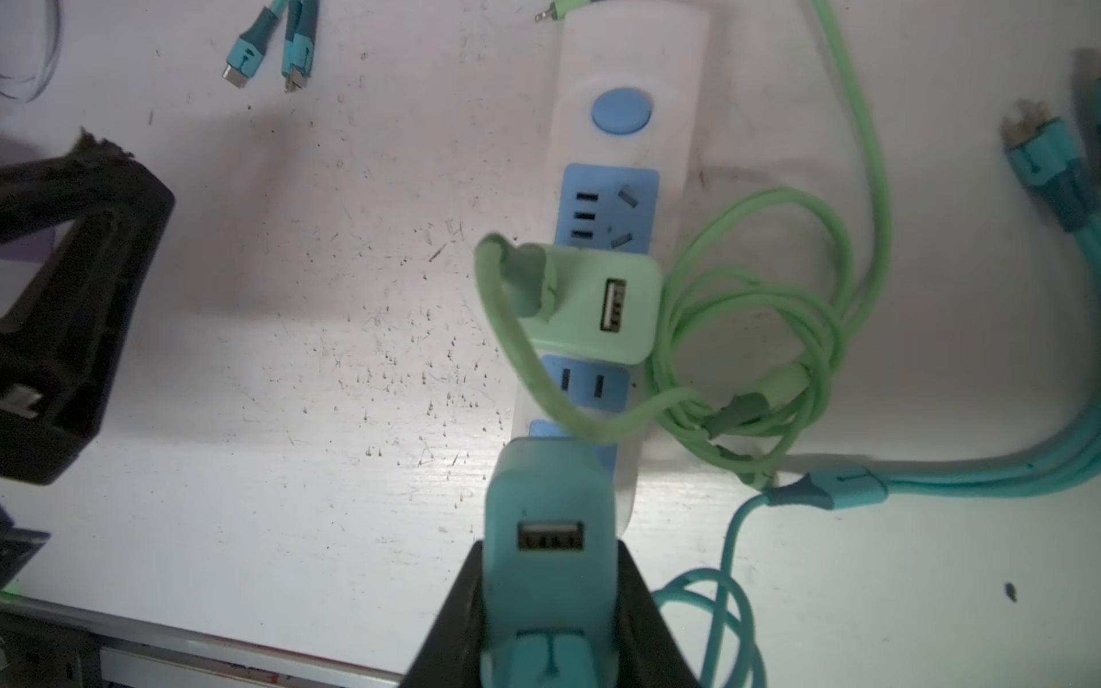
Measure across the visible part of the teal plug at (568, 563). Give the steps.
Actual size ≈ 2.6 cm
Opposite edges: (481, 563), (618, 563)
Apparent size = 618 - 481 = 137 px
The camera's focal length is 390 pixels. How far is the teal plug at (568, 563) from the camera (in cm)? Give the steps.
Depth = focal length × actual size / apparent size = 390 × 2.6 / 137 = 7.4 cm
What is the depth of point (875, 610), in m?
0.154
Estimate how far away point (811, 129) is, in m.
0.148
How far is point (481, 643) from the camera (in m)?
0.074
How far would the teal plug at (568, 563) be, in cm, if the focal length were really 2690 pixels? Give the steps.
Depth = focal length × actual size / apparent size = 2690 × 2.6 / 137 = 51.1 cm
